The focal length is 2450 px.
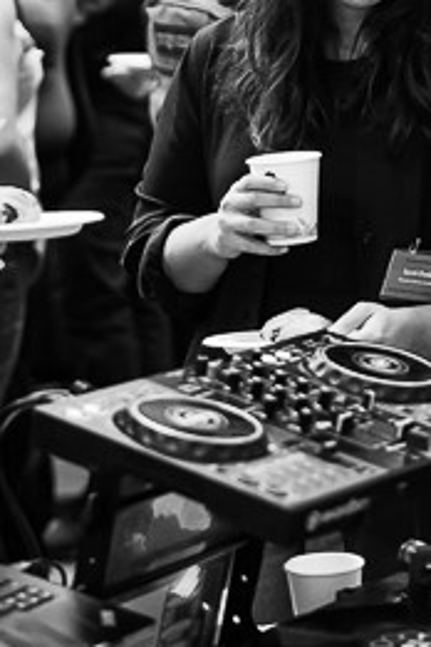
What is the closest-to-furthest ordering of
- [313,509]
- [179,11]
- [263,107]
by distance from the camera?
1. [313,509]
2. [263,107]
3. [179,11]

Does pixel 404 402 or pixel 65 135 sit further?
pixel 65 135

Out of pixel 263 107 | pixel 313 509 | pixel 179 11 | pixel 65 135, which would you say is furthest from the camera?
pixel 65 135

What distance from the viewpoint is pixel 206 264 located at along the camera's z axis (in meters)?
2.96

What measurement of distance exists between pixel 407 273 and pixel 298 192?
0.18 m

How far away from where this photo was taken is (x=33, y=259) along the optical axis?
16.4 ft

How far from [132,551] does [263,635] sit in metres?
0.15

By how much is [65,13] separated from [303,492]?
3.69 meters

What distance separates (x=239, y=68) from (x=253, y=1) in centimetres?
9

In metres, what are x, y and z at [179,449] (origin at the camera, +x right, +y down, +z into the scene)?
(-0.03, 0.11, 2.08)

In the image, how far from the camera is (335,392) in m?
2.30

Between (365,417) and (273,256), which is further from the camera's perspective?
(273,256)

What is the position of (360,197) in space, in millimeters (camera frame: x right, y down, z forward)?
(174, -152, 2955)

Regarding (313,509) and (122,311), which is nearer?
(313,509)

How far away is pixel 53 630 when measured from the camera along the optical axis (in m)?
2.22

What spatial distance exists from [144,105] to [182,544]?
13.8 feet

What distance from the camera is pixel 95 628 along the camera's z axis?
2246mm

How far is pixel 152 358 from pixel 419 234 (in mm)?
3772

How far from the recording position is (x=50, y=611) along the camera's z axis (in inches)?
88.7

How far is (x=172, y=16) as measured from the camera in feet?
13.1

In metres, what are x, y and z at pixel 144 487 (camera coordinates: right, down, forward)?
(-0.07, 0.15, 2.30)

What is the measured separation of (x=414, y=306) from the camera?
9.49ft

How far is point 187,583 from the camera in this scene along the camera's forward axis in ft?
7.61
